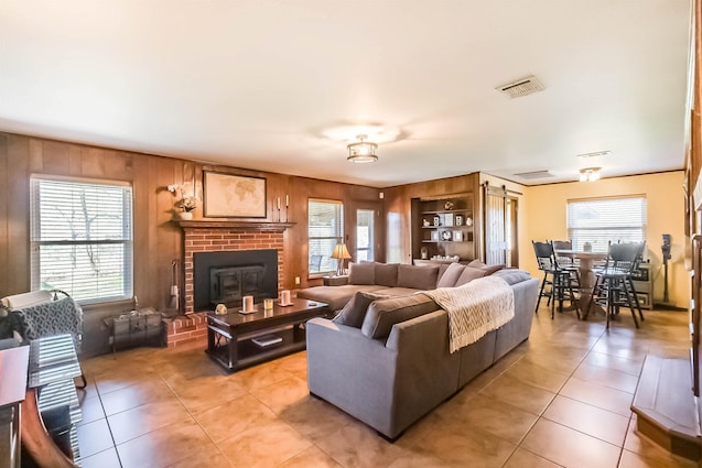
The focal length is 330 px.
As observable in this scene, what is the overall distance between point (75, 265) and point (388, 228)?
5.29m

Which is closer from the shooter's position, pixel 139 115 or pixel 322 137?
pixel 139 115

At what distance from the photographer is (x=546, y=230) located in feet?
22.5

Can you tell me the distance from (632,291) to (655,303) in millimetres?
1164

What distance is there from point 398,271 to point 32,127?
4.65 m

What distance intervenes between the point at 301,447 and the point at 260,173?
409 cm

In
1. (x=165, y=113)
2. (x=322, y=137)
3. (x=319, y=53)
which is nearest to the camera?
(x=319, y=53)

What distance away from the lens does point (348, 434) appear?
2.12 metres

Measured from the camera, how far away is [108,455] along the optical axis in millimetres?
1935

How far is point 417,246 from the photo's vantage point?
685cm

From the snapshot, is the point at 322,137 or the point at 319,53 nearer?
the point at 319,53

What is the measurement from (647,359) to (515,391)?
4.73 ft

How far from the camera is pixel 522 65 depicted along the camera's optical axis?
79.9 inches

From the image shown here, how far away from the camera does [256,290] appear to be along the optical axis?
4991 mm

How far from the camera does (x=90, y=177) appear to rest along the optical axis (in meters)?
3.67

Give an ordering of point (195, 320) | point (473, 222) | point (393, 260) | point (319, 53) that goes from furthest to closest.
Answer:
point (393, 260), point (473, 222), point (195, 320), point (319, 53)

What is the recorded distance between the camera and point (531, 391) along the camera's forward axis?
2.67 meters

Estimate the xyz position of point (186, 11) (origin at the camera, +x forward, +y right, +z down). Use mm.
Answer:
(1536, -773, -1048)

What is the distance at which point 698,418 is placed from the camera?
196cm

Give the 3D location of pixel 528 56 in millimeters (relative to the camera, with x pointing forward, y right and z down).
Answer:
(1930, 1052, -1052)

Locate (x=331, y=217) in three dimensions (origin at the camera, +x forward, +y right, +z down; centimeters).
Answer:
(634, -39, -32)

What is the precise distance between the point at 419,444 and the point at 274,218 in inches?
160
